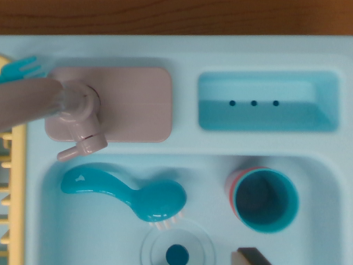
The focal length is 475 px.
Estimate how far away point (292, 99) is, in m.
0.362
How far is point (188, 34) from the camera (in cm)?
42.9
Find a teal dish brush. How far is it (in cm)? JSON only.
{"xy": [124, 191], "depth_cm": 36.8}
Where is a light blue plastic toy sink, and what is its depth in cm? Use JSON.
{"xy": [118, 62], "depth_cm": 32.9}
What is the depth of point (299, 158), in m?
0.343
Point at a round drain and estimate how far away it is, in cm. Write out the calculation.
Position in the image: (176, 255)
Endpoints: (169, 247), (185, 264)
Apparent size = sqrt((185 - 169)^2 + (264 - 247)^2) = 23 px
Physical size ≈ 1.8 cm
Depth = focal length * physical size / apparent size = 475 * 1.8 / 23 = 37.2 cm
